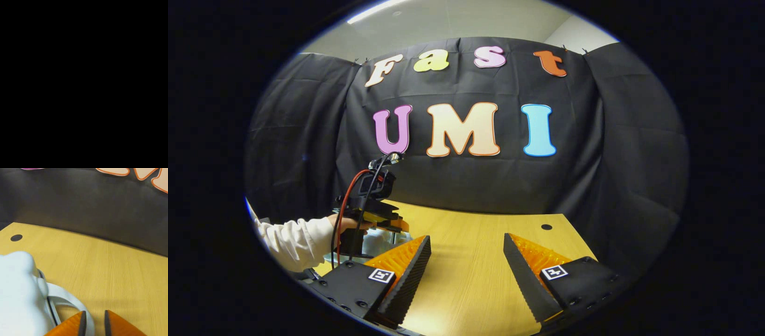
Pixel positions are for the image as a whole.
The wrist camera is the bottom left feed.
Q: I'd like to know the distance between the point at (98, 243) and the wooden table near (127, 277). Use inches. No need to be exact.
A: 8 inches
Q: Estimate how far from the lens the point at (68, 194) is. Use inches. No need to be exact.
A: 16 inches
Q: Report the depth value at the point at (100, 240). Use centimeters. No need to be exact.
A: 52 centimeters
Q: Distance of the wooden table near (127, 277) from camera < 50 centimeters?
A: yes
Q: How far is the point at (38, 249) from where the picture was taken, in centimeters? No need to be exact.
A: 42 centimeters
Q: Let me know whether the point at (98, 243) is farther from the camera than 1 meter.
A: no
